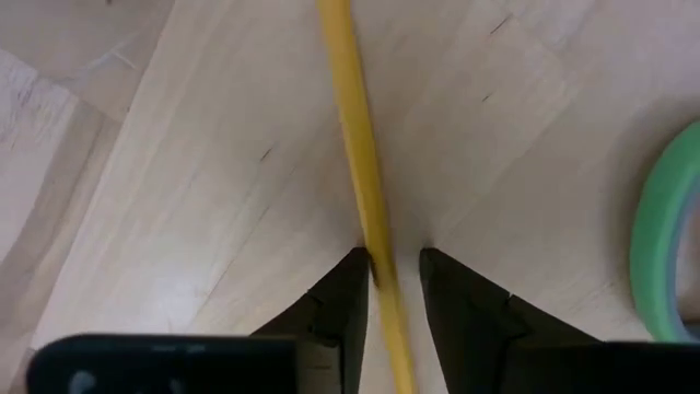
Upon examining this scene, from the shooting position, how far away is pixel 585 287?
9.0 centimetres

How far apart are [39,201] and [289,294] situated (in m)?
0.073

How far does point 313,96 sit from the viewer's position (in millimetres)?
76

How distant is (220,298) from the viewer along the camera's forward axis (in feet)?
0.339

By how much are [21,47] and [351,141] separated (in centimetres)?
7.8

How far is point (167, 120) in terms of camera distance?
0.274 ft

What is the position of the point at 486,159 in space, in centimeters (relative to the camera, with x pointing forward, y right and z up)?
(7.9, 3.0, 0.9)

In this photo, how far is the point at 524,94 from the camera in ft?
0.238

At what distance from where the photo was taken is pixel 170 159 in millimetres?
87

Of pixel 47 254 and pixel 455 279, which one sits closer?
pixel 455 279

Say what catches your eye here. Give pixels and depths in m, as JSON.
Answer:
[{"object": "yellow pencil", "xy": [361, 164], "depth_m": 0.080}]

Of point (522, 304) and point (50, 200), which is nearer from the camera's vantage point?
point (522, 304)

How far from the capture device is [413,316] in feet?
0.293

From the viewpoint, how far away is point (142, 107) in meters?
0.083

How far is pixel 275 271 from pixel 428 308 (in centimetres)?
4.2

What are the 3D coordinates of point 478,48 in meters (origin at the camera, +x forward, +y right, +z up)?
(0.070, 0.025, 0.030)

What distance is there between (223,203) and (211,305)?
0.118ft
